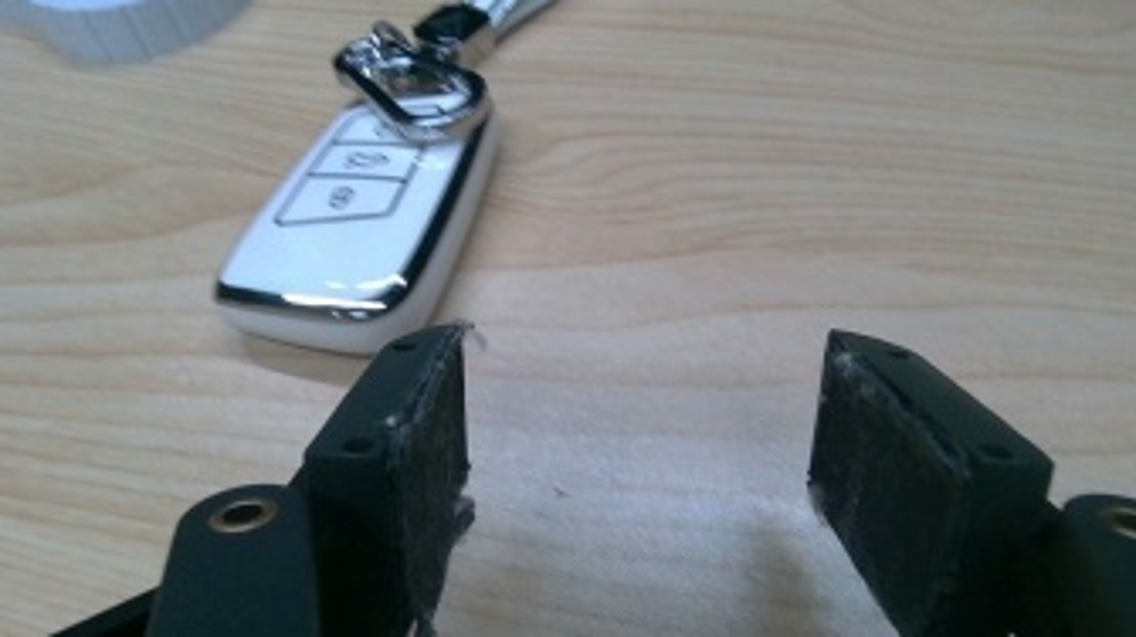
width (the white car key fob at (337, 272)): 38 millimetres.
